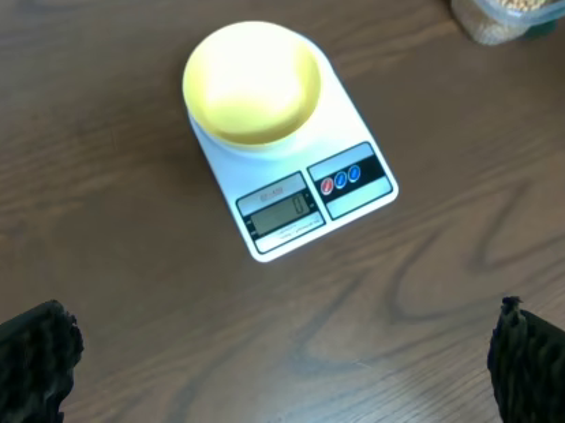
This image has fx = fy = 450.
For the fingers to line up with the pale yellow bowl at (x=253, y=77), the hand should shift 1.3 inches to the left.
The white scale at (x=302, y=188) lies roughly 12.5 inches from the fingertips.
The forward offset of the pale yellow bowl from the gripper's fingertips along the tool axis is 13.8 inches.
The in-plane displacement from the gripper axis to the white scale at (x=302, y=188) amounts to 0.5 inches to the right and 4.7 inches down.
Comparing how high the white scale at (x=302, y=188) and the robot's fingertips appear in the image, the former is higher.
